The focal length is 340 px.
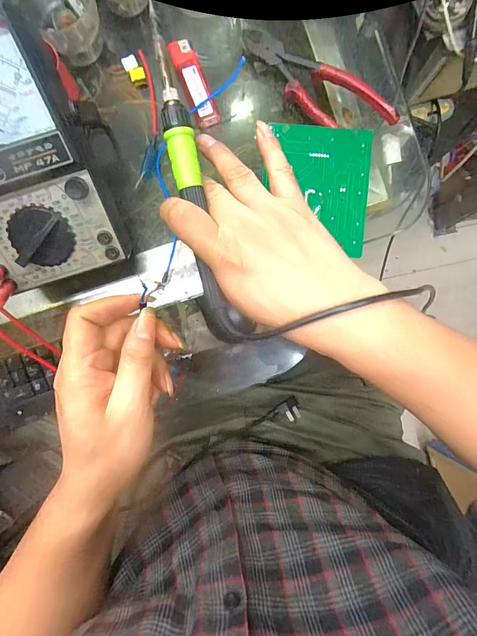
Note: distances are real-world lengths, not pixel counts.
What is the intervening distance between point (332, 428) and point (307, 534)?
20.7cm

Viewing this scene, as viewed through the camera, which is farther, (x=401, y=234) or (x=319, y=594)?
(x=401, y=234)

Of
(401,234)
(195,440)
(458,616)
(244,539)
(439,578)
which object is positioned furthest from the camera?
(401,234)

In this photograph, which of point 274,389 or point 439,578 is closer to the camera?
point 439,578

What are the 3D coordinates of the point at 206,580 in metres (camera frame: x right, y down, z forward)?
(-0.026, 0.208, 0.265)

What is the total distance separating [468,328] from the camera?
1256mm

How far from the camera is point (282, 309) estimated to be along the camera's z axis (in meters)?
0.23

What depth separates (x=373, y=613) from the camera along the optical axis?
0.24 meters

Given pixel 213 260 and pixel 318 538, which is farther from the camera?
pixel 318 538

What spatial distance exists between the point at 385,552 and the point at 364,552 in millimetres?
17

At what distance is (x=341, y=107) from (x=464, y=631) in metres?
0.41

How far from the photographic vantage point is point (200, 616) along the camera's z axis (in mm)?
236

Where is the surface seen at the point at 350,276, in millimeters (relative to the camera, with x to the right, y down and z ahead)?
(78, -29, 232)

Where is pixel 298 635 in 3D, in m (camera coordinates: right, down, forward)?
(0.042, 0.223, 0.236)

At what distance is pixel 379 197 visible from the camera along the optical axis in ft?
1.72

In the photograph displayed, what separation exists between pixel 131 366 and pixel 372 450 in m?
0.38

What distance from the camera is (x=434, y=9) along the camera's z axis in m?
0.35

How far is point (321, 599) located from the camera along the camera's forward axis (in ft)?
0.85

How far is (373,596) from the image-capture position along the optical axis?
25.1 centimetres

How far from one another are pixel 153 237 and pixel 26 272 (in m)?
0.11

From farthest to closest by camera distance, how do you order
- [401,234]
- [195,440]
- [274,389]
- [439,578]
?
[401,234], [274,389], [195,440], [439,578]

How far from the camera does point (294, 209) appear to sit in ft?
0.79

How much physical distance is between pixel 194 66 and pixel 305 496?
428 millimetres
